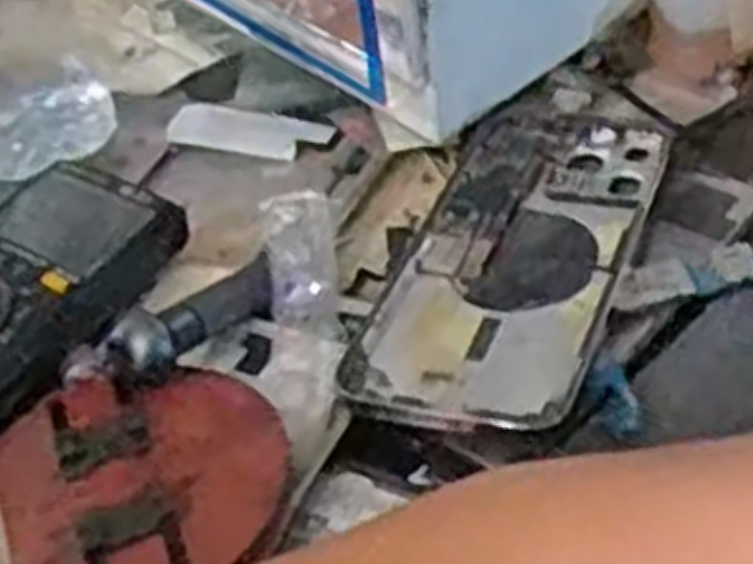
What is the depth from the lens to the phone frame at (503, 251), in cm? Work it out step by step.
Opposite edges: (568, 112), (438, 429)
Real size across the line of sight ≈ 12.0 cm
Apparent size = √((568 - 438)² + (429 - 112)²) = 343 px
Focal length ≈ 1340 px
Depth = focal length × real size / apparent size = 1340 × 12.0 / 343 = 46.9 cm
